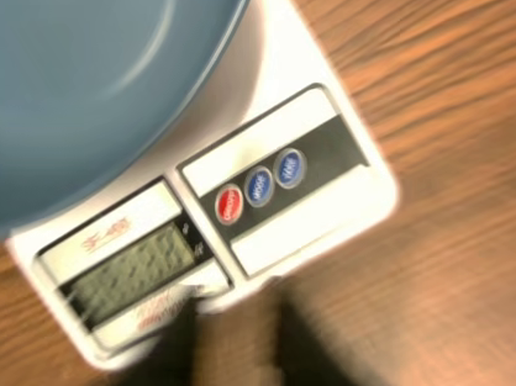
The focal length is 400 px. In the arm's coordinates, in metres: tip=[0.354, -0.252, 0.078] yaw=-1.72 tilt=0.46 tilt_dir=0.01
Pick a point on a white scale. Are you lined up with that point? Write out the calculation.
White scale: pixel (267, 176)
Going straight down, the gripper lands at: (255, 246)
Gap right in the image ≈ 0.005 m
Gap up in the image ≈ 0.029 m
Image right, in the arm's axes = (cos(yaw), sin(yaw)) = (cos(-1.72), sin(-1.72)) = (-0.149, -0.989)
Image up, in the arm's axes = (-sin(yaw), cos(yaw)) = (0.989, -0.149)
Move = gap right × image right + gap up × image up = 0.005 × (-0.149, -0.989) + 0.029 × (0.989, -0.149) = (0.028, -0.009) m
Target = tip + move = (0.354, -0.252) + (0.028, -0.009) = (0.382, -0.261) m
Distance to move = √(0.028² + (-0.009)²) = 0.029 m
Lined up (within 0.02 m)? 0.029 ≥ 0.02, so no
